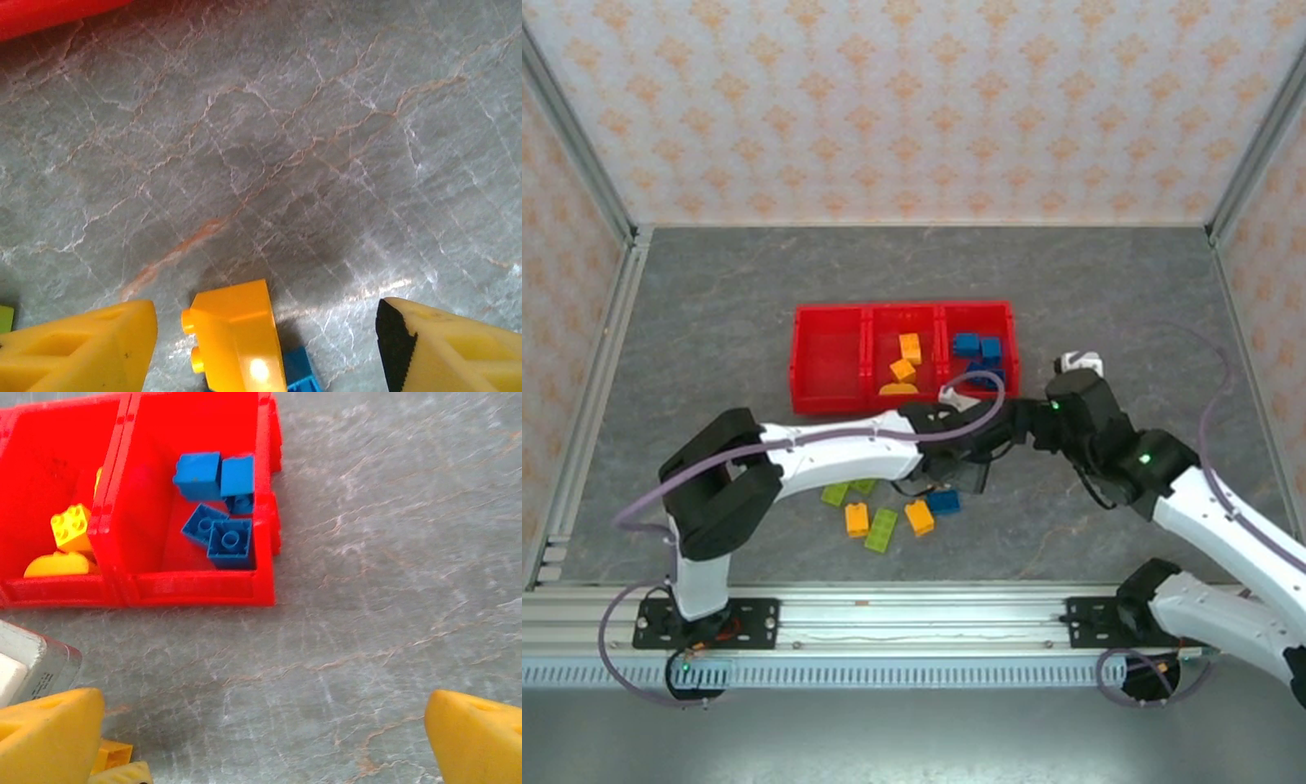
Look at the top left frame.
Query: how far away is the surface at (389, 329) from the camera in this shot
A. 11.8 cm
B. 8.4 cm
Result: B
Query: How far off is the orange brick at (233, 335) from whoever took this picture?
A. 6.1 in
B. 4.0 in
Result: B
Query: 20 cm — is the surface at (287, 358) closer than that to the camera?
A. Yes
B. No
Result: A
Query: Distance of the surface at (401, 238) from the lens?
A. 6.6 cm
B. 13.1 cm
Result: B
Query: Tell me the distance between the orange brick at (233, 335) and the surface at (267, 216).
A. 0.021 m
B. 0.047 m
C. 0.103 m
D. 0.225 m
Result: B
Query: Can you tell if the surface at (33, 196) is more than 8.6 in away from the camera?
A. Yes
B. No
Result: B
